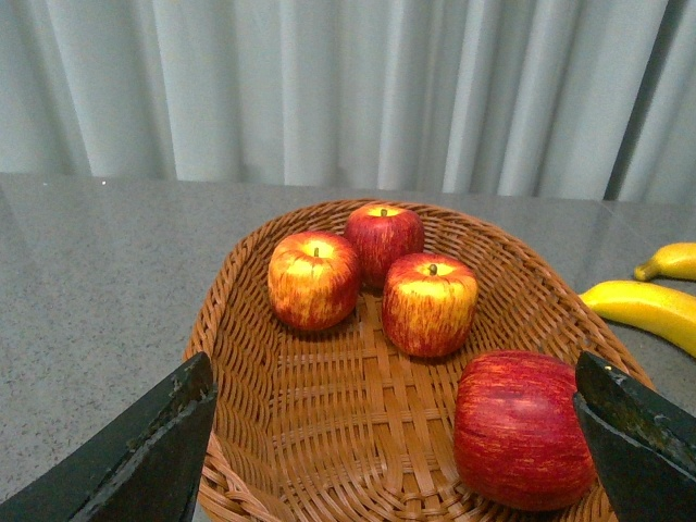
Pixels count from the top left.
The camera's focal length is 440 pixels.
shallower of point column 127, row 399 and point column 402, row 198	Point column 127, row 399
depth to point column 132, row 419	73 mm
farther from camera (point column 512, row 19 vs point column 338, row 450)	Point column 512, row 19
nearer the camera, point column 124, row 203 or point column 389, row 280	Point column 389, row 280
